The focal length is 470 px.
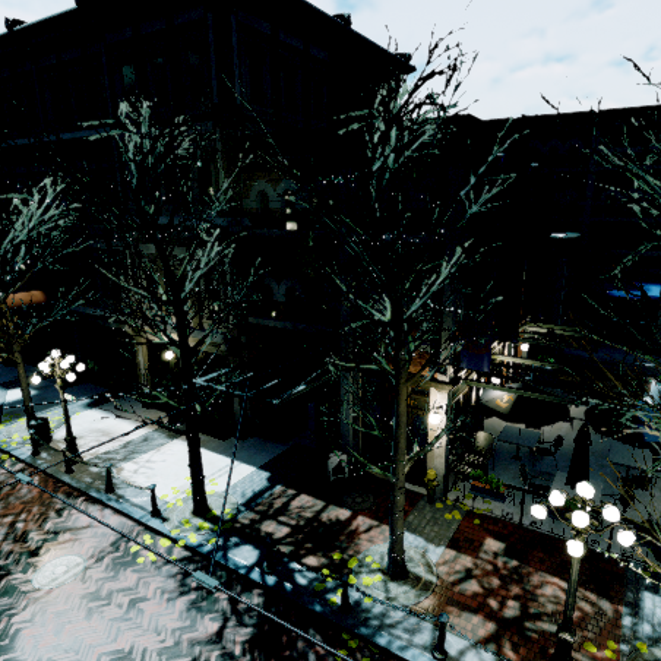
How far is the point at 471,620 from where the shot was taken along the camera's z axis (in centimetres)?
902

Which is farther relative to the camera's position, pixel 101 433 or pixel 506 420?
pixel 101 433

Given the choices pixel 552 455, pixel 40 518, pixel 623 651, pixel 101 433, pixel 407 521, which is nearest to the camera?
pixel 623 651

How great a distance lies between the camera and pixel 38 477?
49.1 ft

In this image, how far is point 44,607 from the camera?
1013 cm

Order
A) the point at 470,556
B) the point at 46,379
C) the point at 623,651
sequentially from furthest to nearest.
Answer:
the point at 46,379 → the point at 470,556 → the point at 623,651

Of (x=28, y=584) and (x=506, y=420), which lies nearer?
(x=28, y=584)

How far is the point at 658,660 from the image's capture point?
793 centimetres

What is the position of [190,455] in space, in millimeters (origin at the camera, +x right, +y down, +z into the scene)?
(-3456, 3165, 12166)

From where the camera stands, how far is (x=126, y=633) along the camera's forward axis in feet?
30.8

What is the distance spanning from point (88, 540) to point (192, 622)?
162 inches

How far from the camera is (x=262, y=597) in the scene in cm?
1004

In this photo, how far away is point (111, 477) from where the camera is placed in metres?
14.5

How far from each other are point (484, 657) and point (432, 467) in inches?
199

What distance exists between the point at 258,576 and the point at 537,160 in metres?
17.2

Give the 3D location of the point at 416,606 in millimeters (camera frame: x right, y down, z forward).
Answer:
(1782, 5612, 9432)

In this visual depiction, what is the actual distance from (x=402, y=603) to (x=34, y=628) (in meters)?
7.23

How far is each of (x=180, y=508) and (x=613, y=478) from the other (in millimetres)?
12425

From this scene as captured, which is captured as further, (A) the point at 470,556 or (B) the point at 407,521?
(B) the point at 407,521

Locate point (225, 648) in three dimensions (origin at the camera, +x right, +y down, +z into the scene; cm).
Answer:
(-190, 593, 893)

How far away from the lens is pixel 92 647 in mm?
9161

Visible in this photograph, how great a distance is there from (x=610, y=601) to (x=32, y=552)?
13052 mm

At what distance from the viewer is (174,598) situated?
10144 millimetres
